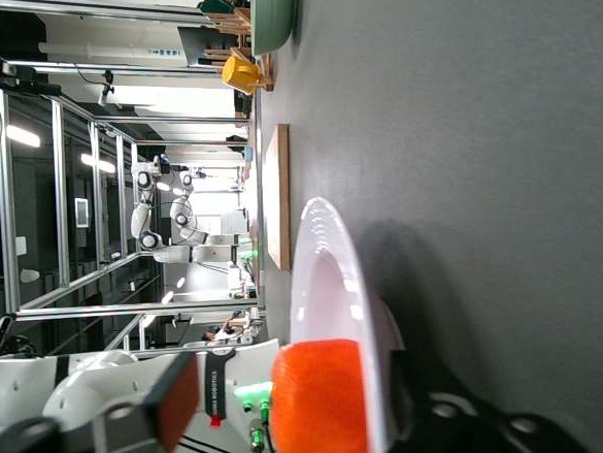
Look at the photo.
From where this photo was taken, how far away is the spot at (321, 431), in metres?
0.196 metres

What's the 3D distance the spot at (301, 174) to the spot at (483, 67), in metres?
0.392 metres

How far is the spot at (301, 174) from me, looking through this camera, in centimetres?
51.1 centimetres

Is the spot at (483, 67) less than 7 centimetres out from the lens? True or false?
false

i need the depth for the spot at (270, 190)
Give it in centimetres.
85.1 centimetres

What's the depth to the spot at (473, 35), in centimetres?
12.8 centimetres

